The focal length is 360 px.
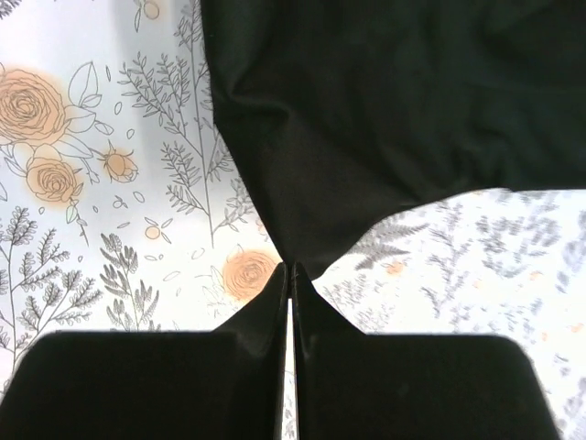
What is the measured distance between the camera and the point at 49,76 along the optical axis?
0.195 metres

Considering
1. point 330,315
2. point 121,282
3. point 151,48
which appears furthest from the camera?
point 121,282

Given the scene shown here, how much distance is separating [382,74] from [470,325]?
258mm

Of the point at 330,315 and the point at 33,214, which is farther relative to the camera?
the point at 33,214

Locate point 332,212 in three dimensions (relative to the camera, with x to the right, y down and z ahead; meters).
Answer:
(0.029, -0.009, 0.266)

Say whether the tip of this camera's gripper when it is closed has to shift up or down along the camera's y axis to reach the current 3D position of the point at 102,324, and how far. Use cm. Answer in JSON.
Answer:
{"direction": "down", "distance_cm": 5.2}

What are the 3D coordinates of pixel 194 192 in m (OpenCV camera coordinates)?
(-0.065, -0.021, 0.238)

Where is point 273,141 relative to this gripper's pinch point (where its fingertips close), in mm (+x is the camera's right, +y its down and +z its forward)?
(-12, -74, 90)

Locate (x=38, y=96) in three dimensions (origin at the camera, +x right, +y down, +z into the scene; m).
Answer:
(-0.141, -0.070, 0.197)

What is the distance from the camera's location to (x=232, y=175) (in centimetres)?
24.1

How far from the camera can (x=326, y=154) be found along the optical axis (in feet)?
0.828

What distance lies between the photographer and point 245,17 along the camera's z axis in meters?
0.204

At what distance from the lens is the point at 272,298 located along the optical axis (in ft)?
0.336

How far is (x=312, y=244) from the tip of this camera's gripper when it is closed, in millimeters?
122

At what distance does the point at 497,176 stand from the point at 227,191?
0.724ft

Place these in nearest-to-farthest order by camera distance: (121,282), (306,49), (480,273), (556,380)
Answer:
(306,49), (121,282), (480,273), (556,380)

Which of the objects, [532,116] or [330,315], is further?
[532,116]

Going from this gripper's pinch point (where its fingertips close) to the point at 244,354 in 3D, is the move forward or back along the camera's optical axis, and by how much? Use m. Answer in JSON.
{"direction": "back", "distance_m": 0.108}

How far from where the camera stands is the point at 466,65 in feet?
0.837

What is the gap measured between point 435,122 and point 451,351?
26.6 centimetres

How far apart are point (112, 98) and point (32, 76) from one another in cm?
4.0

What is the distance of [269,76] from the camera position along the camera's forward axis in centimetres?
22.4

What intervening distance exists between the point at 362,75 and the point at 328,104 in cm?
3.0

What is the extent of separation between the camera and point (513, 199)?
313 mm

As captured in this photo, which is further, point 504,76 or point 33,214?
point 504,76

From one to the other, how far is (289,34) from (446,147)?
0.145 m

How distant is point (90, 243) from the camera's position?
23.1 cm
